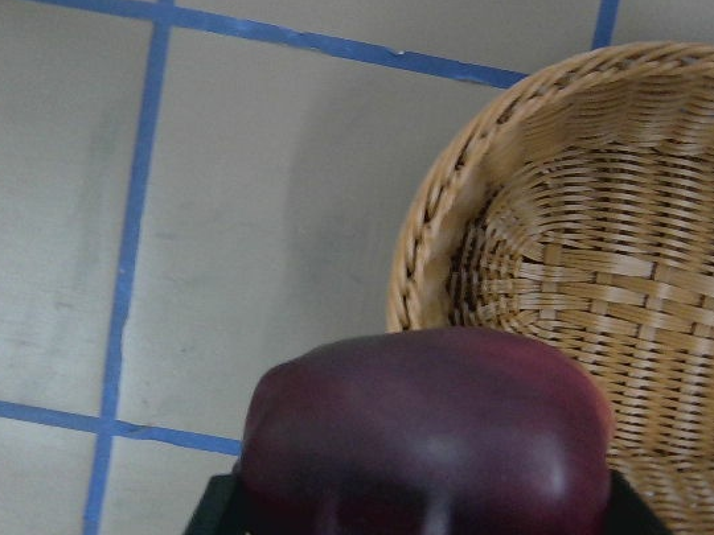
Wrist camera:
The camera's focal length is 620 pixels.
Question: Estimate, in the real 3D scene, the distance from the surface at column 653, row 468 to the surface at column 487, row 346. Measure in centimeters.
Answer: roughly 26.2 cm

Question: What distance is the surface at column 653, row 468 from the camera at in centimeters?
Answer: roughly 33.9 cm

Question: Please estimate how far the surface at column 555, row 193 lies from the surface at column 126, row 225. Measure in centimeters.
Answer: roughly 23.9 cm

Question: Next, the distance between the surface at column 426, row 276 and the surface at column 538, row 64. Measure in centimeters.
Answer: roughly 14.1 cm

Question: How far back from the lens is the surface at column 126, row 225 in centimeters?
Answer: roughly 34.7 cm

Question: What's the z-distance of the surface at column 487, row 346 from the camera in centimeters?
Answer: roughly 13.7 cm

Question: What depth would a depth sensor at the camera report for the surface at column 389, row 412 in centimeters?
Answer: roughly 12.8 cm

